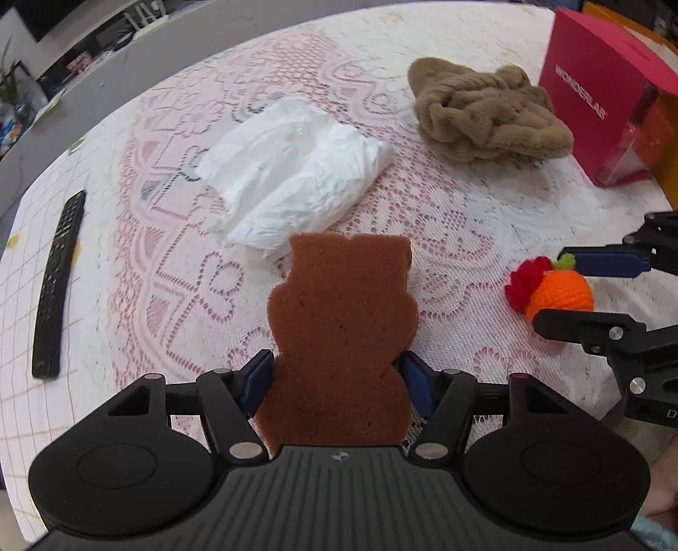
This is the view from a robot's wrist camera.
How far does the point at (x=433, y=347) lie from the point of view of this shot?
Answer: Approximately 166 mm.
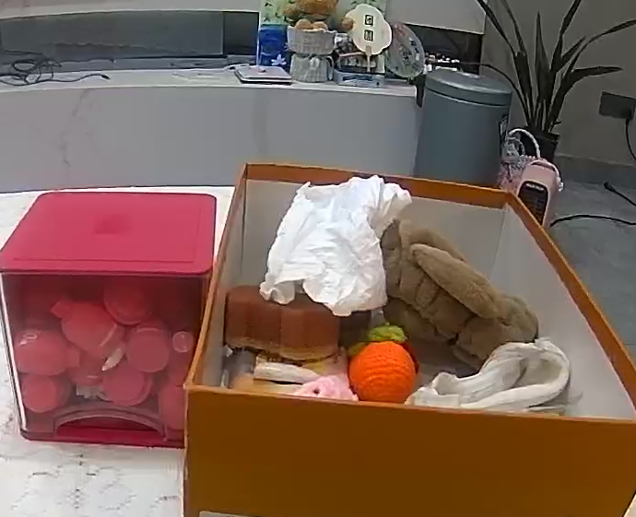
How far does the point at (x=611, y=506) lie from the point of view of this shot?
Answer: Approximately 284 mm.
